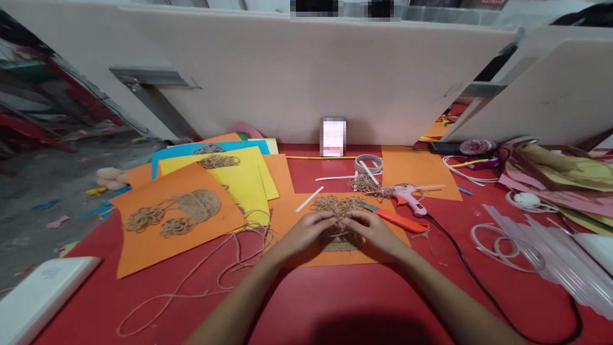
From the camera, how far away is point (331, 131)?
0.559 m

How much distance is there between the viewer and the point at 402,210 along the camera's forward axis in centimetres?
37.8

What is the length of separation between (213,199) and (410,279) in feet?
1.447

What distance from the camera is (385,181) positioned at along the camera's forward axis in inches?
18.15

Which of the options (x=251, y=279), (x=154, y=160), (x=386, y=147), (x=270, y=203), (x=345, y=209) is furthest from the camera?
(x=386, y=147)

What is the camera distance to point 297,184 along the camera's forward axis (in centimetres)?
46.8

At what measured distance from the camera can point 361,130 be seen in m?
0.561

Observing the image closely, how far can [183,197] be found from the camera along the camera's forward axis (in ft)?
1.380

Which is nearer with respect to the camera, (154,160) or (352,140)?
(154,160)

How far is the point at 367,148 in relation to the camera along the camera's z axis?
0.609 metres

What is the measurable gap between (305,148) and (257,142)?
0.168 metres

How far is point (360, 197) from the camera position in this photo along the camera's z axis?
417mm

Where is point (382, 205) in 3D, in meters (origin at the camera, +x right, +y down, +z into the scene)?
(0.194, 0.111, 0.395)

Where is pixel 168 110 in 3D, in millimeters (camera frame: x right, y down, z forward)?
(-382, -232, 541)

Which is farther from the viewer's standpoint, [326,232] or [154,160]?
[154,160]

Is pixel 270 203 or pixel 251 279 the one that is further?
pixel 270 203

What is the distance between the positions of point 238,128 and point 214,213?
1.166 feet

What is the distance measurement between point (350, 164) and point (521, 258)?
1.555 ft

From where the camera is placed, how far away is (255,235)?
0.358 m

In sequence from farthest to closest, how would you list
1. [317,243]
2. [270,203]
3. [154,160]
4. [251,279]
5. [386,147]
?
[386,147]
[154,160]
[270,203]
[317,243]
[251,279]

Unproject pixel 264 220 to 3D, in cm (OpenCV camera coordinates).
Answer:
(-9.1, 14.3, 38.5)

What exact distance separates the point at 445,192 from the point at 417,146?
0.275 metres

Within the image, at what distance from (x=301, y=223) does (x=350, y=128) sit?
45.6 centimetres
